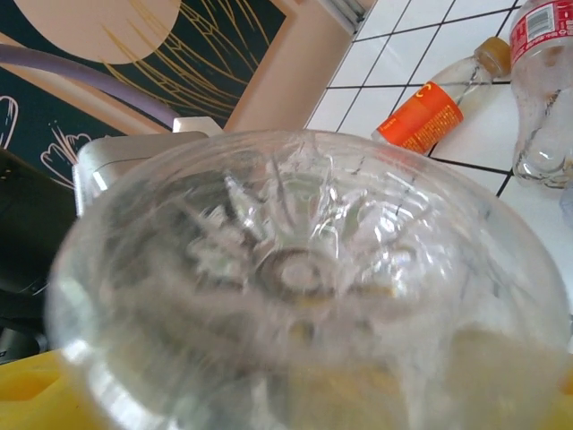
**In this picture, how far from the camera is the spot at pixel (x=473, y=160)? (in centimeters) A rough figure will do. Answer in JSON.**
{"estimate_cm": 37}

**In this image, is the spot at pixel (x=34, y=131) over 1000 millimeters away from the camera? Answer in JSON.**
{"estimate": false}

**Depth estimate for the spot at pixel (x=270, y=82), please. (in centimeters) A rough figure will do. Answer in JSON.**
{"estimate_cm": 70}

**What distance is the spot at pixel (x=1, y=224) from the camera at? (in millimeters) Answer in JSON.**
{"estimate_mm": 146}

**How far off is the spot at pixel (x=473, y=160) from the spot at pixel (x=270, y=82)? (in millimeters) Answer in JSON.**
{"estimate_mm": 453}

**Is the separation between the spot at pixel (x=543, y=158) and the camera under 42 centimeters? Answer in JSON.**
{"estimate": true}

